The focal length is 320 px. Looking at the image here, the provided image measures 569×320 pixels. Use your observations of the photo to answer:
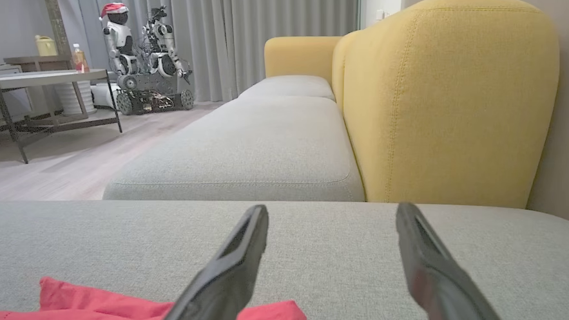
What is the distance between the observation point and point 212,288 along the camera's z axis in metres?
0.08

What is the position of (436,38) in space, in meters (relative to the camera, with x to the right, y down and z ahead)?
(0.242, -0.195, 0.495)

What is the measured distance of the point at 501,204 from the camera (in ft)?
1.83

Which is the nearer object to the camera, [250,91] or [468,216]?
[468,216]

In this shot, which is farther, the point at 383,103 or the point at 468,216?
the point at 383,103

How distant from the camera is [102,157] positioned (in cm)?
199.1

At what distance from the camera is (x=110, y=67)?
11.899 feet

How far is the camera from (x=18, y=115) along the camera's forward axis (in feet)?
8.64

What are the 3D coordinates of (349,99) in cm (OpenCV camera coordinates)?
(24.3, -22.5, 118.5)

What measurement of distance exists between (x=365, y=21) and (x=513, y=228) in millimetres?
2924

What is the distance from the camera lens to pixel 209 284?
7.9 centimetres

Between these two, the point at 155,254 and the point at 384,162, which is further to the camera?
the point at 384,162

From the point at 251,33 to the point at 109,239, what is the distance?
3.55 m

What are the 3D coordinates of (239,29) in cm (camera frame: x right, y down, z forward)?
(-46.7, -138.8, 363.2)

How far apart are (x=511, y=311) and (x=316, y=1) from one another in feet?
12.10

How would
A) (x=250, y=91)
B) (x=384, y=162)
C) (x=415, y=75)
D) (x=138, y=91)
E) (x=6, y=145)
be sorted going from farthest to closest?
(x=138, y=91) → (x=6, y=145) → (x=250, y=91) → (x=384, y=162) → (x=415, y=75)

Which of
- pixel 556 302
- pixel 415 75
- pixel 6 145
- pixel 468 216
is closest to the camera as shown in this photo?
pixel 556 302

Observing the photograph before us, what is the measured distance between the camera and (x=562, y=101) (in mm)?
508

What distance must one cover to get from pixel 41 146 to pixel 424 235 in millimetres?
2740

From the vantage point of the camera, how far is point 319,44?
9.070ft

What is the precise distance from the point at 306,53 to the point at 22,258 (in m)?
2.69

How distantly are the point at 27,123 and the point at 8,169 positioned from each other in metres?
0.89

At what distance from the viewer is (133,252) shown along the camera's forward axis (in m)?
0.36
